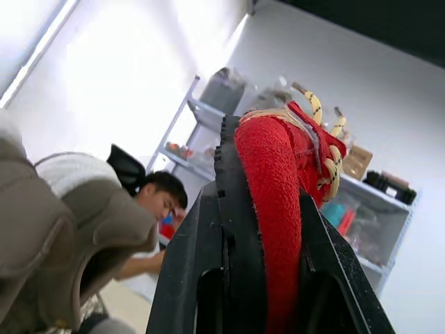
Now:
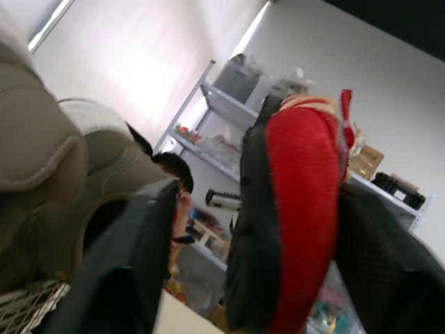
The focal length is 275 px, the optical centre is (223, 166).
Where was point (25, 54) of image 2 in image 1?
[13, 138]
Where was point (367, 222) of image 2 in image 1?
on the gripper
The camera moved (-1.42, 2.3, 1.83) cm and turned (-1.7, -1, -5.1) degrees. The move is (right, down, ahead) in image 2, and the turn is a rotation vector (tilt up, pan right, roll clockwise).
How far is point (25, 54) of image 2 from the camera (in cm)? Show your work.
Same point in image 1: (13, 138)
Lens distortion: small
With the camera's turn undone = (13, 138) rotated by (1.7, 1, 5.1) degrees = (23, 112)
Parallax in y = 112 - 54 = 58 px
Pixels from centre = 112 - 166 = -54 px
Depth = (focal length * move down - pixels from centre * move ahead) / parallax = (275 * 2.3 - (-54) * 1.83) / 58 = (632.5 - (-98.82)) / 58 = 731.32 / 58 = 12.6 cm
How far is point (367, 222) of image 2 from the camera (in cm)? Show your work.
Same point in image 1: it moves with the camera, so can't triangulate
Estimated depth ~ 7.0 cm
